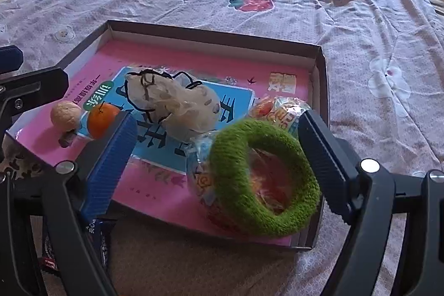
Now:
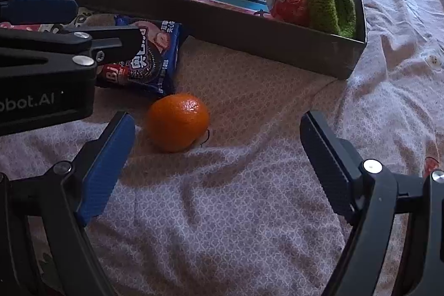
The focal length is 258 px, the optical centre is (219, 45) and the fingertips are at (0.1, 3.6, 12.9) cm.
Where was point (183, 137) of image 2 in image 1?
out of view
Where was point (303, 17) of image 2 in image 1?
[229, 219]
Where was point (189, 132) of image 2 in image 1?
out of view
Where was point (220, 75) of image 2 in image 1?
[150, 270]
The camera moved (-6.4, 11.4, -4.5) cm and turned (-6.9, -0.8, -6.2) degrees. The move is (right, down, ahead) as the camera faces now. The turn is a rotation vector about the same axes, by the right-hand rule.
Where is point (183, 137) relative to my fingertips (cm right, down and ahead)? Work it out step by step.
Same point in image 1: out of view, so can't triangulate
Depth ≈ 14.1 cm
Right of the camera ≈ -2.1 cm
Down from the camera ≈ 5.3 cm
Offset = (right, down, depth) - fingertips = (-2.1, 5.3, 14.1) - (0.1, 3.6, 12.9) = (-2.2, 1.7, 1.2) cm
If I closed now, would that point be between the fingertips? no
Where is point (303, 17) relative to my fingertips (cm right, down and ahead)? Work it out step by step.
Same point in image 1: (229, 219)
Lens distortion: too large to triangulate
Depth ≈ 19.0 cm
Right of the camera ≈ 6.5 cm
Down from the camera ≈ -2.2 cm
Offset = (right, down, depth) - fingertips = (6.5, -2.2, 19.0) - (0.1, 3.6, 12.9) = (6.4, -5.8, 6.1) cm
If I closed now, would that point be between the fingertips? no
